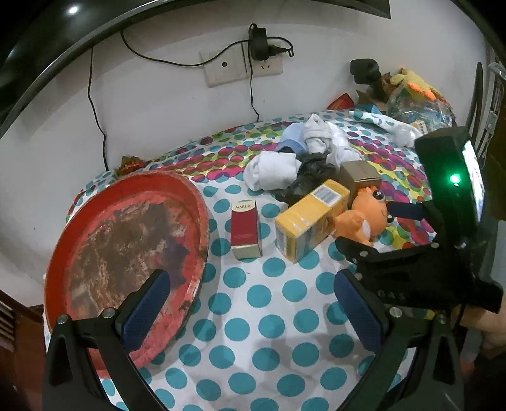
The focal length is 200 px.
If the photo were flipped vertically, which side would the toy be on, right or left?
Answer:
Right.
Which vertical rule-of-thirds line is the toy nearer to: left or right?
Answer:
Right.
